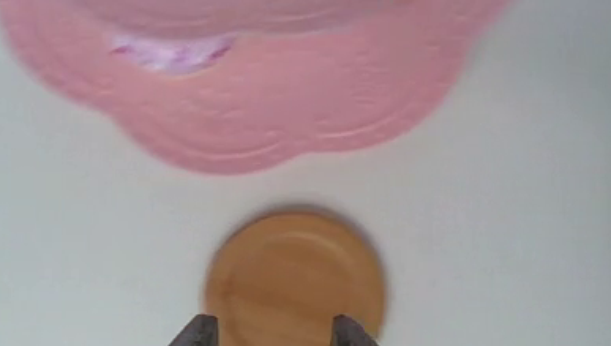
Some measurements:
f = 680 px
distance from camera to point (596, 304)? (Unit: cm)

Maybe 34.3 cm.

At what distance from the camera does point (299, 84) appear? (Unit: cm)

Its depth is about 33.6 cm.

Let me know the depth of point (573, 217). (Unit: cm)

Estimated at 34.6 cm.

